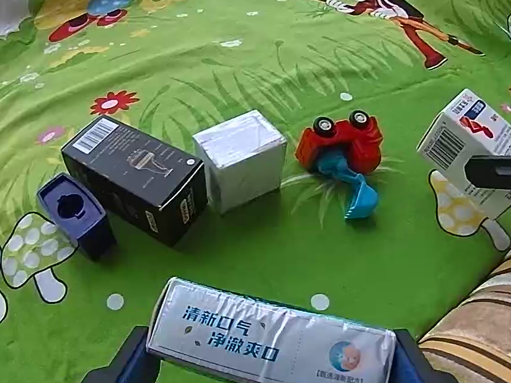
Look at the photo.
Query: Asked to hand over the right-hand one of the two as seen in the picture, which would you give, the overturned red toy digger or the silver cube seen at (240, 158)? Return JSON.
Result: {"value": "the overturned red toy digger"}
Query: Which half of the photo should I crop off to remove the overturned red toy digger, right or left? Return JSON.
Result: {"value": "right"}
